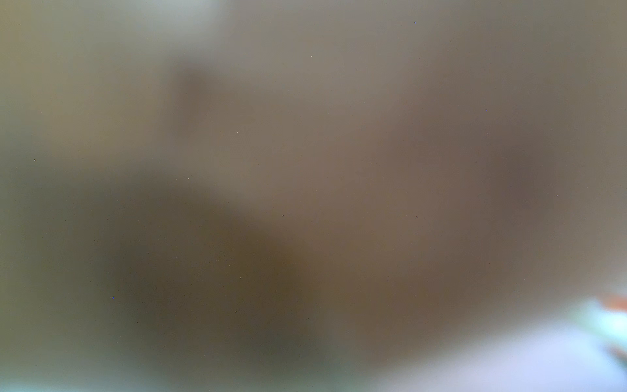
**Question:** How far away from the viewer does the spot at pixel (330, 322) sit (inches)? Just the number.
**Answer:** 2.0

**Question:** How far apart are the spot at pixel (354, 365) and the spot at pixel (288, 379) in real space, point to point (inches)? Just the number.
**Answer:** 0.6

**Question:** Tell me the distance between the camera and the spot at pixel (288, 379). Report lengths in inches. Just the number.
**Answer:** 2.1

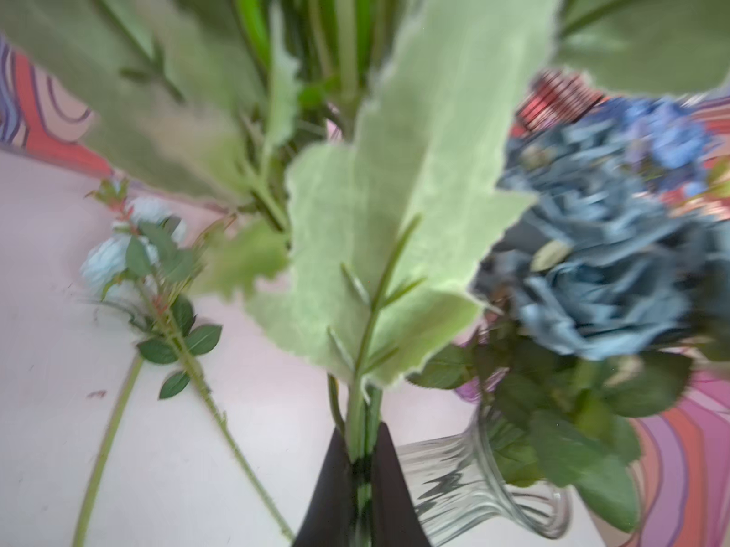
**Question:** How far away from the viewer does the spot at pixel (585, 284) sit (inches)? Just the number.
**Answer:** 6.1

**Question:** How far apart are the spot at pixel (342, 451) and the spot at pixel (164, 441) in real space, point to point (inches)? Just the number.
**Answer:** 12.1

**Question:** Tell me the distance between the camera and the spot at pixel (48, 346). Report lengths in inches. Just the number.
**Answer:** 11.2

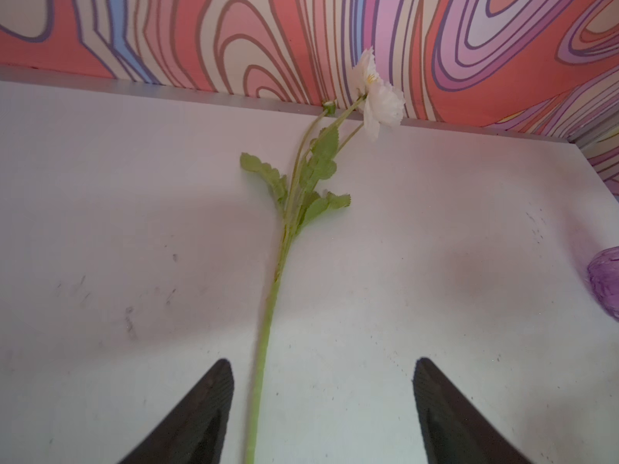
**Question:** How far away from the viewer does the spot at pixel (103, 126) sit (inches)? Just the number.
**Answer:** 9.7

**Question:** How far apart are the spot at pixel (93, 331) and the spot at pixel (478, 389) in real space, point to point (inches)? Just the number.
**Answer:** 12.4

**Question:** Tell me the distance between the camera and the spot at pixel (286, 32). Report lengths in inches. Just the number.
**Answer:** 11.1

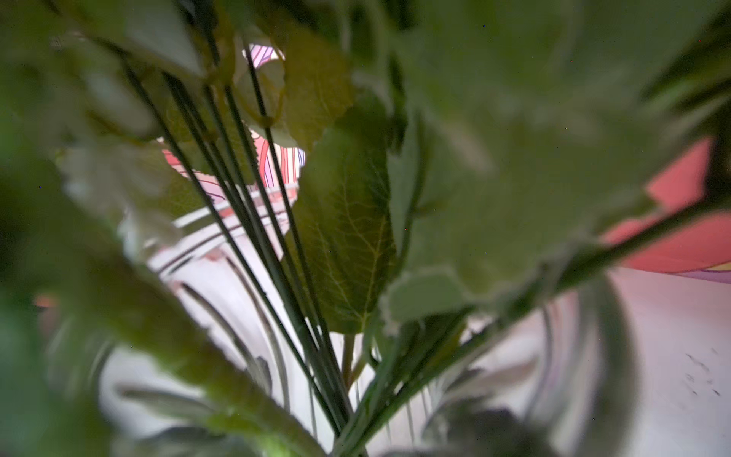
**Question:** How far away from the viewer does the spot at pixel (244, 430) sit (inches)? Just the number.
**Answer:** 2.7

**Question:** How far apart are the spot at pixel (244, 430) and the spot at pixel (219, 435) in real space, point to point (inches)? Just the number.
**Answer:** 0.3

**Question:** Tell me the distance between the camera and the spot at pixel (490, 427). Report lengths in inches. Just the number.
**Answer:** 2.5

